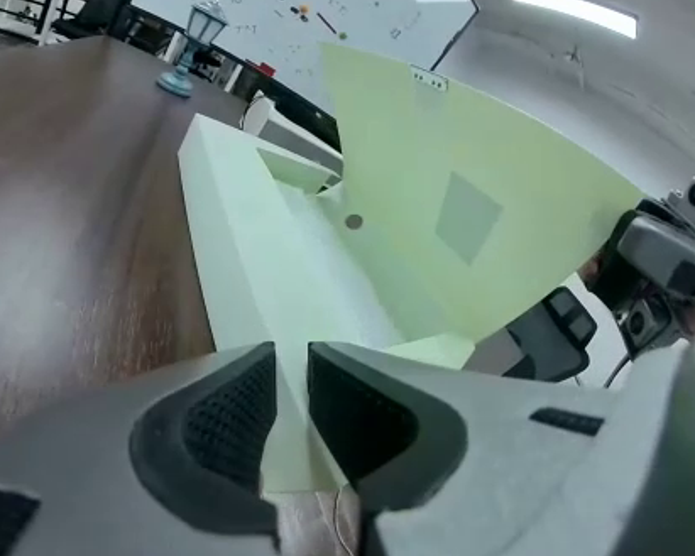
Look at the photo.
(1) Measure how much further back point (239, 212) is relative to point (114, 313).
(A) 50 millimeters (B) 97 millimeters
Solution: A
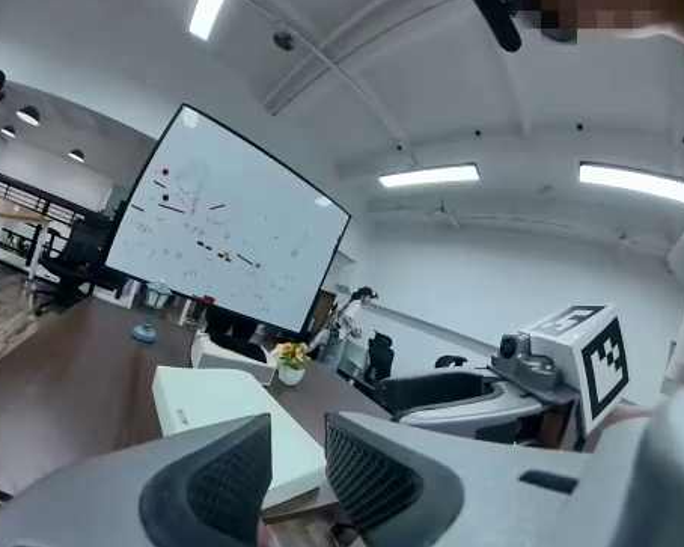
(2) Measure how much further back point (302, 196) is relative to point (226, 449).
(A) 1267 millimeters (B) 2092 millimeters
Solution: A
